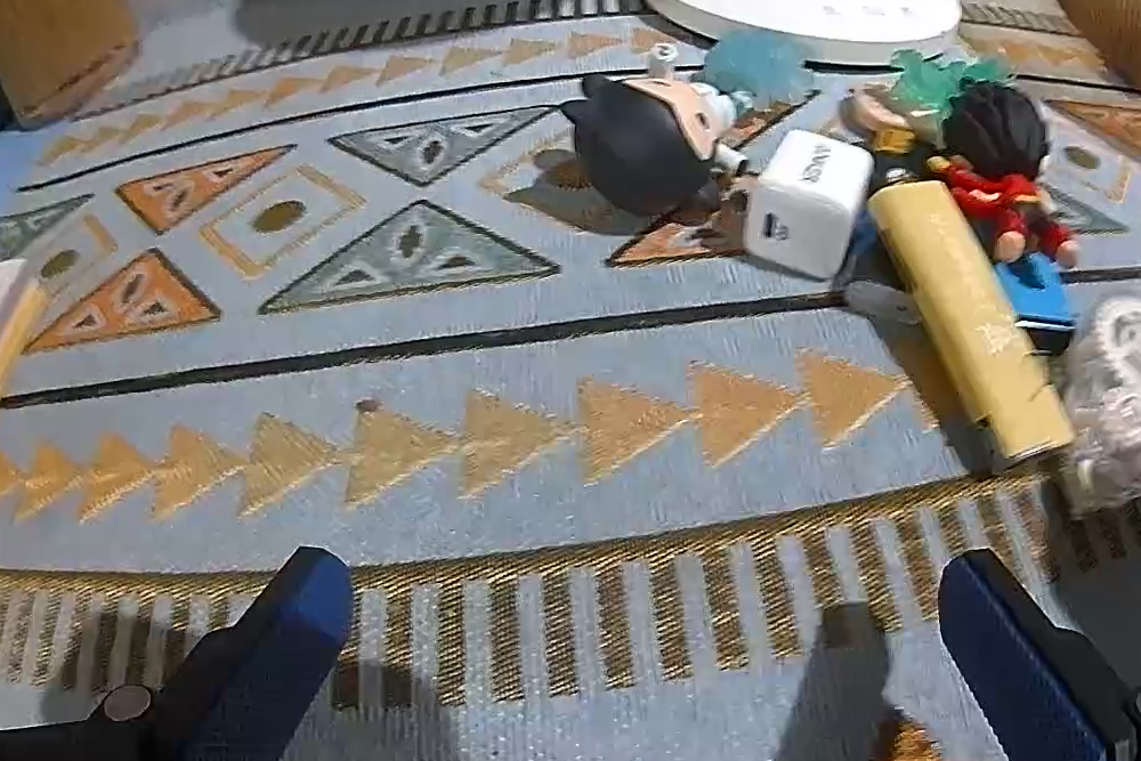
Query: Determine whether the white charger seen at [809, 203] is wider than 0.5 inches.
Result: Yes.
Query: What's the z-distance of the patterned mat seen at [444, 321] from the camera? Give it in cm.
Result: 17.5 centimeters.
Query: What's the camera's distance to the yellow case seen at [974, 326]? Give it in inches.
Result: 6.0 inches.
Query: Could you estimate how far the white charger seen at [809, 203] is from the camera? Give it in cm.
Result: 16.8 centimeters.
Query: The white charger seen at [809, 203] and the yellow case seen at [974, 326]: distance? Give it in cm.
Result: 5.1 centimeters.
